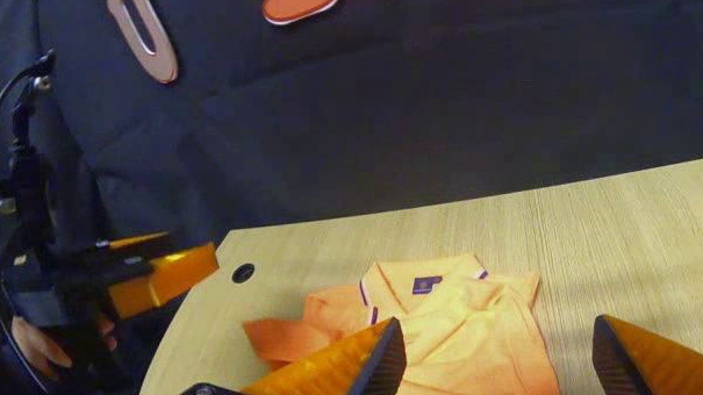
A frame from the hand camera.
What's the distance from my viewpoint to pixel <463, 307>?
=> 15.4 inches
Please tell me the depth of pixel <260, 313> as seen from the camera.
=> 21.8 inches
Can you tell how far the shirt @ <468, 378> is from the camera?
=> 12.4 inches
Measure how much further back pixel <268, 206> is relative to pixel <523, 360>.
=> 17.8 inches
